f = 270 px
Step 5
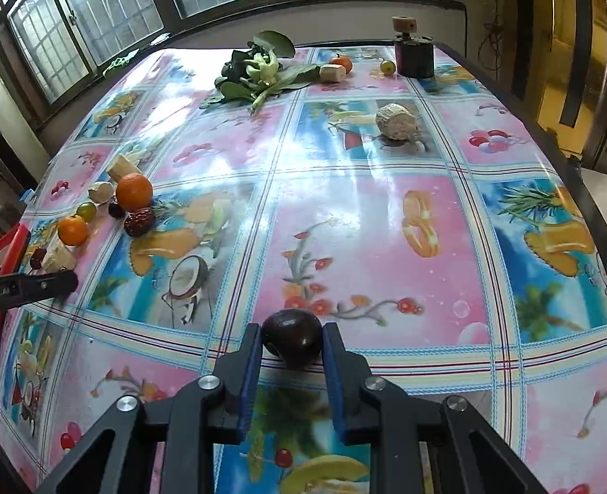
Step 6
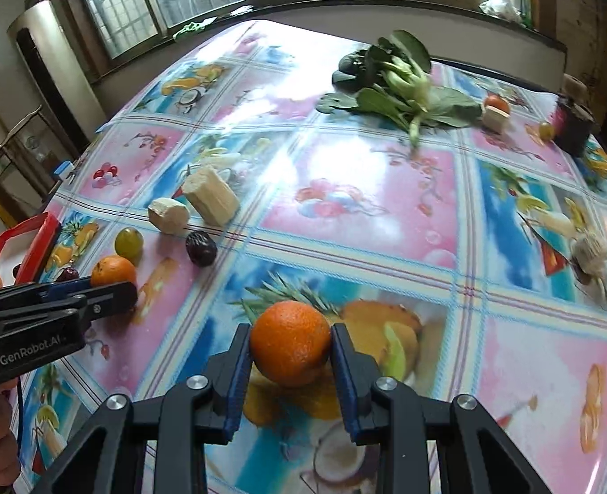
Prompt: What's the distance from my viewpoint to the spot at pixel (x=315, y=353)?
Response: 9.7 centimetres

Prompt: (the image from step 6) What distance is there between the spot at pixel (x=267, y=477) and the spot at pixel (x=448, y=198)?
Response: 19.8 centimetres

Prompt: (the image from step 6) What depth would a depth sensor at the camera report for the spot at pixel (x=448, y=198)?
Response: 17.1 centimetres

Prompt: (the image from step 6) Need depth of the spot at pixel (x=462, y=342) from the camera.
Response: 11.5 centimetres

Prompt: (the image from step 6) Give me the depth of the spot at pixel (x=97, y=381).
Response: 12.7 centimetres

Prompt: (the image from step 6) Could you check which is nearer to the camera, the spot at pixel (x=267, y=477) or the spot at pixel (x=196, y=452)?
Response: the spot at pixel (x=196, y=452)

